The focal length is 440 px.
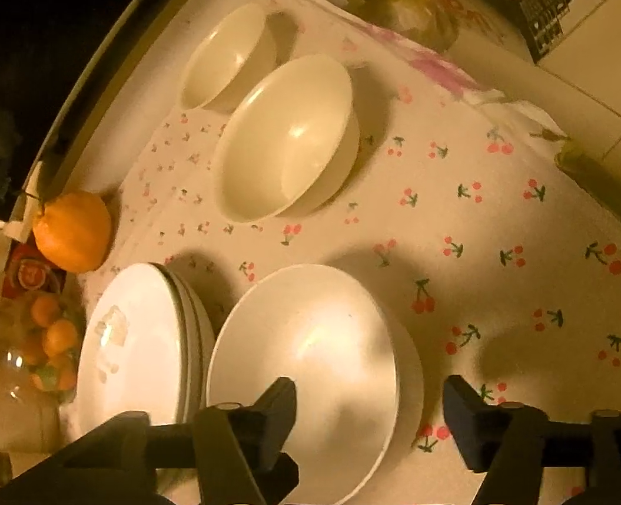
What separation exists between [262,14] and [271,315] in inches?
10.51

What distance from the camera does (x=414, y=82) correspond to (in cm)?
24.6

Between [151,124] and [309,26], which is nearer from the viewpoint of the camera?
[309,26]

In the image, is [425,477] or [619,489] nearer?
[619,489]

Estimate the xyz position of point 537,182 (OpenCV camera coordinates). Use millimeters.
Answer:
(104, -34, 182)

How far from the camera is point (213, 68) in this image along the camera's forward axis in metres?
0.393

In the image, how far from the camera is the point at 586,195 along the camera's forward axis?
16.4 cm

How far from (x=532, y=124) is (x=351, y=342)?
0.473 feet

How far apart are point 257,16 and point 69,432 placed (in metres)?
0.489

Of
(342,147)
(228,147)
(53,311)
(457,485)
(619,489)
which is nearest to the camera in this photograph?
(619,489)

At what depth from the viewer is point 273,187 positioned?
300 mm

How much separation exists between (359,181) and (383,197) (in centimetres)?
2.2

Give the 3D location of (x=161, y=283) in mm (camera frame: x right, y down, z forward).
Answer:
(-105, 20, 295)

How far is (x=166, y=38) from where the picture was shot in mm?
438

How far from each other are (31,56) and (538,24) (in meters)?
0.604

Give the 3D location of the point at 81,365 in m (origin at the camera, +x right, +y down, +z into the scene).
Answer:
(-0.207, 0.095, 0.344)

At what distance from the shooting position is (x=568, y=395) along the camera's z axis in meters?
0.146

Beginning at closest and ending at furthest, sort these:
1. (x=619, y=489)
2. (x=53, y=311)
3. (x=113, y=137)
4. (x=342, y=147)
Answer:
1. (x=619, y=489)
2. (x=342, y=147)
3. (x=53, y=311)
4. (x=113, y=137)

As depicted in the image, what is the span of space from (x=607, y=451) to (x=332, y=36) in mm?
330

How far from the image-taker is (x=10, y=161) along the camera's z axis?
393 mm

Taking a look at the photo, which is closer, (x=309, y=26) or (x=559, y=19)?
(x=309, y=26)

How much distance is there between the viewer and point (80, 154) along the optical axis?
1.576 ft

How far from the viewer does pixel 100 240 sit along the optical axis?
1.488 ft
